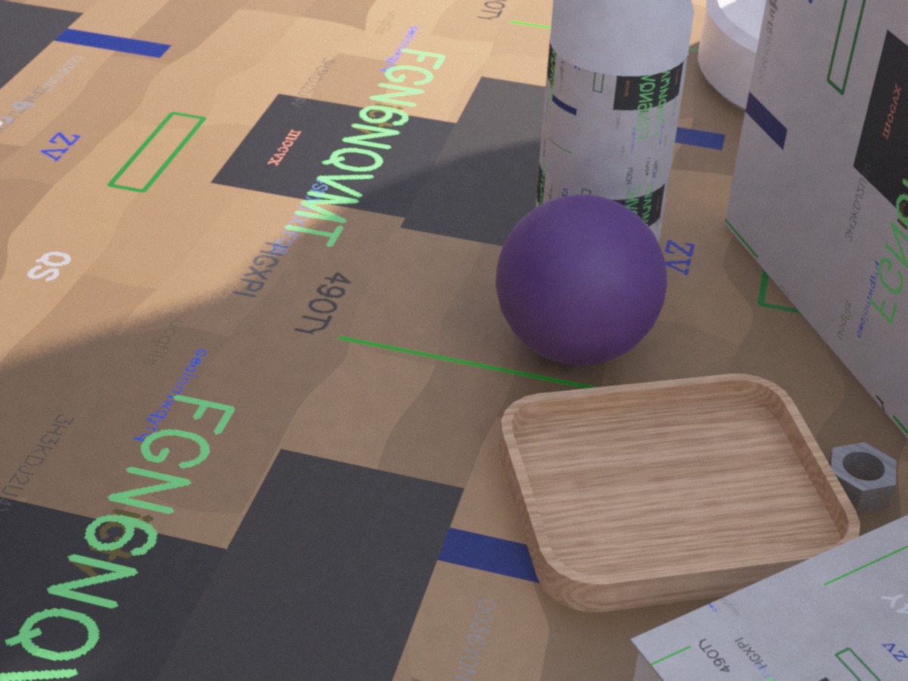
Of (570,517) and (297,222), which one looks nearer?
(570,517)

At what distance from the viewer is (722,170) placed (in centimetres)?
57.2

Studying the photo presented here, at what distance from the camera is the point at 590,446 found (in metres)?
0.435

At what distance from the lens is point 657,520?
411 mm

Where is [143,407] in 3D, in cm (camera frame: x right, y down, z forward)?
(-10.0, 2.2, 44.7)

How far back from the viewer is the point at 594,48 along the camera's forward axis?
0.456 meters

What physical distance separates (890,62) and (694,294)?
11.7cm

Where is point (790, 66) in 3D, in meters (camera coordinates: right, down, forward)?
(0.115, -0.094, 0.474)

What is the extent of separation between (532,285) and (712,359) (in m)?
0.078

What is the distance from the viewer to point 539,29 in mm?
667

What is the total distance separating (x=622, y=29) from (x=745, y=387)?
0.405ft

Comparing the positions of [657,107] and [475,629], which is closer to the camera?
[475,629]

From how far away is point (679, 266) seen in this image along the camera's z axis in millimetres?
517

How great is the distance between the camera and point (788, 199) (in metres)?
0.491

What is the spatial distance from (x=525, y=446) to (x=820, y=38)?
165 millimetres

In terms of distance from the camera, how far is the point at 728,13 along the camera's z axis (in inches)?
23.91

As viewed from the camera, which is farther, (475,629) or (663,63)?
(663,63)

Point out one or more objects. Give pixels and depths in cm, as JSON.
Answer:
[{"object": "tray", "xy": [668, 489], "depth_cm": 42.1}, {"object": "nut", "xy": [866, 468], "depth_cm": 43.0}]
